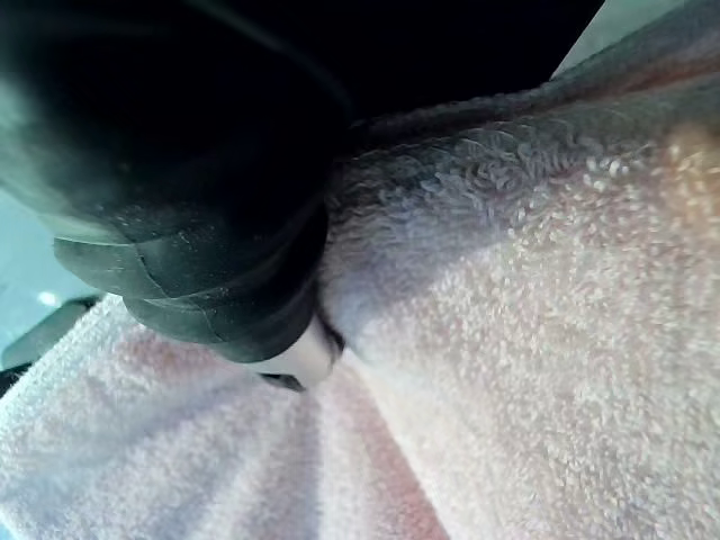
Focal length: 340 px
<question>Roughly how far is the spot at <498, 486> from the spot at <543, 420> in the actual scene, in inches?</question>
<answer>approximately 1.0 inches</answer>
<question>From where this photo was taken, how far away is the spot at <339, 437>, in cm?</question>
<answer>approximately 11.4 centimetres</answer>
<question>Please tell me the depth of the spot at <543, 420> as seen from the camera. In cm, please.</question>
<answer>approximately 8.5 centimetres</answer>
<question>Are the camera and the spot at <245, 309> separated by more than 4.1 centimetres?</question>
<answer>yep</answer>
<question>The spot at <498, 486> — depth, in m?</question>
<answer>approximately 0.095 metres</answer>
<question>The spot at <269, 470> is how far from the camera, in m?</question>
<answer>approximately 0.114 metres</answer>
